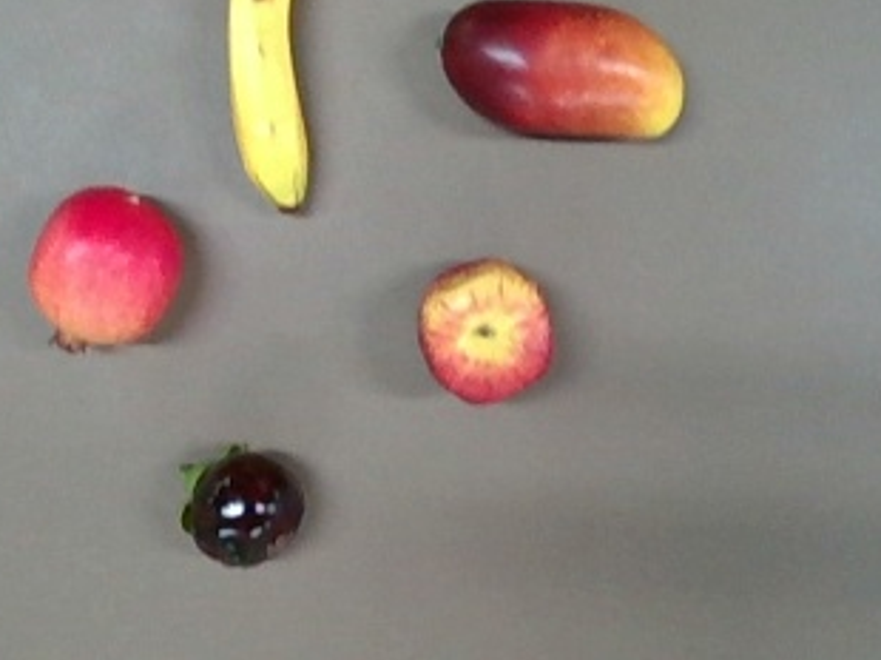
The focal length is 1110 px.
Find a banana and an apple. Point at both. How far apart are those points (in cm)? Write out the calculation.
Banana: pixel (268, 7), depth ≈ 54.4 cm
Apple: pixel (487, 328), depth ≈ 53.3 cm
Offset across the image ≈ 19.2 cm
Depth offset = 54.4 - 53.3 = 1.1 cm
Straight-line distance = √(offset across the image² + depth offset²) = √(19.2² + 1.1²) = 19.2 cm
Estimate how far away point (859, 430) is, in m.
0.595
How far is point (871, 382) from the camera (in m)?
0.591
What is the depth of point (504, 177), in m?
0.587
